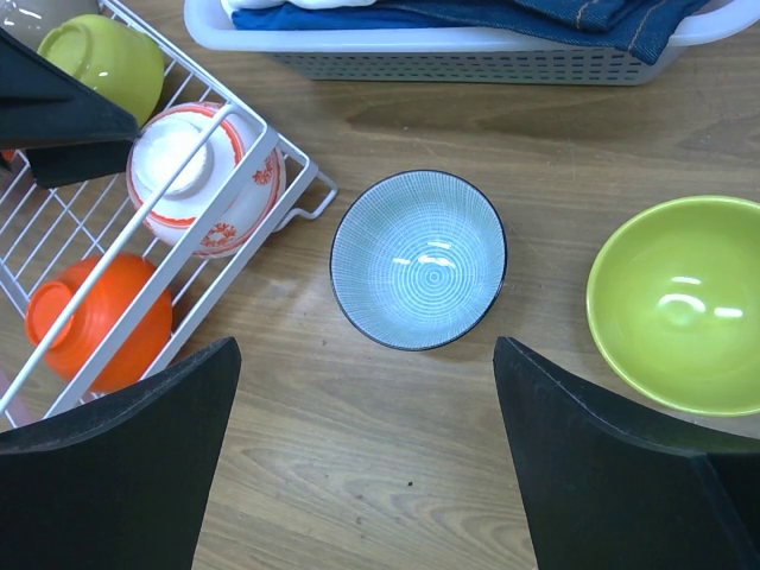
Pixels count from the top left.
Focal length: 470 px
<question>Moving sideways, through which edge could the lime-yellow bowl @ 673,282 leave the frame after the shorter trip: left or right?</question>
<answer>Right.</answer>
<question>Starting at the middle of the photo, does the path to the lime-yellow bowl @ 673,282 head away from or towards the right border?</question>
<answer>Towards.</answer>
